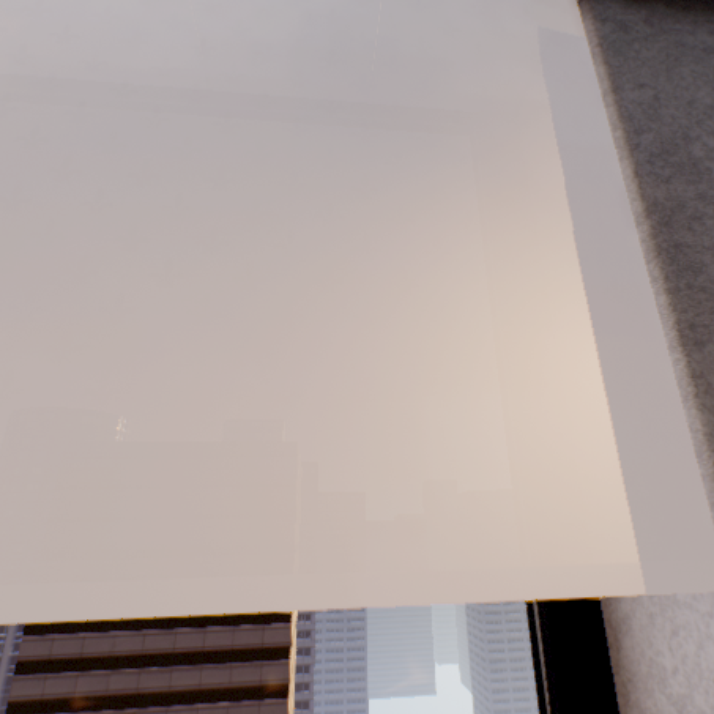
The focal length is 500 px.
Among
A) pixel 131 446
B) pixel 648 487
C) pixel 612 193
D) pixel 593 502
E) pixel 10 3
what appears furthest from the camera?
pixel 131 446

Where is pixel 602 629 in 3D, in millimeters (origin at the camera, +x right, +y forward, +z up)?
(552, 1144, -605)

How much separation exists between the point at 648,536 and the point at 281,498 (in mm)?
56891

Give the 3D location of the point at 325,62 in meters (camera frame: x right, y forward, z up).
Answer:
(-0.09, 1.46, 0.89)

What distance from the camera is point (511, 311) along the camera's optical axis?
139 cm

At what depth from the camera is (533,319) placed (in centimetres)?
138

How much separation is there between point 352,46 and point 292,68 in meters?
0.20

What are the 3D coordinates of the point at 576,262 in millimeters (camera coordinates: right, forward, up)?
(565, 1253, 245)

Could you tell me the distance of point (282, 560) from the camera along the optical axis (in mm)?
53451

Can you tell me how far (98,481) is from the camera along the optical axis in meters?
54.5

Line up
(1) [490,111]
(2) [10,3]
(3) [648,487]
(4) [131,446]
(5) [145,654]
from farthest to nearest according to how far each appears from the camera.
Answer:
(4) [131,446], (5) [145,654], (1) [490,111], (2) [10,3], (3) [648,487]

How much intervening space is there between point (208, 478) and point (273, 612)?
1476 centimetres

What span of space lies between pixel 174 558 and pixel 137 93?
5787 cm

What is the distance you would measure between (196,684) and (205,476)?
60.8ft

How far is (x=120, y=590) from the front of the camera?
169ft

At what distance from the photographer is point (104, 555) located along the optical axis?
5243 centimetres

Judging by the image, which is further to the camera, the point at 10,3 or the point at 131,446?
the point at 131,446

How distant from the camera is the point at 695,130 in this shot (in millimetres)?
1082

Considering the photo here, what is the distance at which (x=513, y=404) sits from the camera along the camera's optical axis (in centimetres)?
134

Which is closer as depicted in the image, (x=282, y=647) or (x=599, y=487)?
(x=599, y=487)

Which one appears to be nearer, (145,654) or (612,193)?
(612,193)

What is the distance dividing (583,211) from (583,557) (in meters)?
0.83

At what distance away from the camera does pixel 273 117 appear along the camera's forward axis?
65.2 inches
